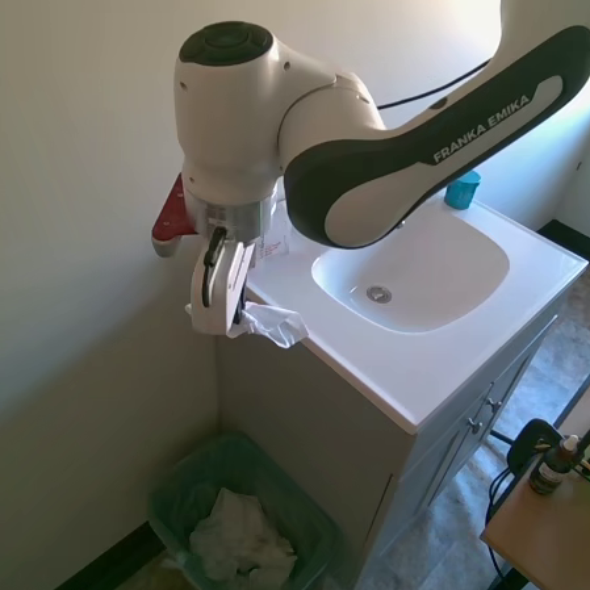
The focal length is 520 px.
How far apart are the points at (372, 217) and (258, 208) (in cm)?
13.6
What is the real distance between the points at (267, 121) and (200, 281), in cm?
15.8
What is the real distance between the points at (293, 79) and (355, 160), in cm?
10.0
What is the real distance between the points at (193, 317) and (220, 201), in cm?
12.0
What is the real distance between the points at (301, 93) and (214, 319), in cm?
22.7
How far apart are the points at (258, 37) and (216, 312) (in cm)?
24.5
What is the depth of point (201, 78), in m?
0.391
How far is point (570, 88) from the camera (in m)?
0.391
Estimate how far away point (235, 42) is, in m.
0.397
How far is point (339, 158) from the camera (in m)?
0.379
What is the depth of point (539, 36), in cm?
37.0
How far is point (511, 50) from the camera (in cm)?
37.5
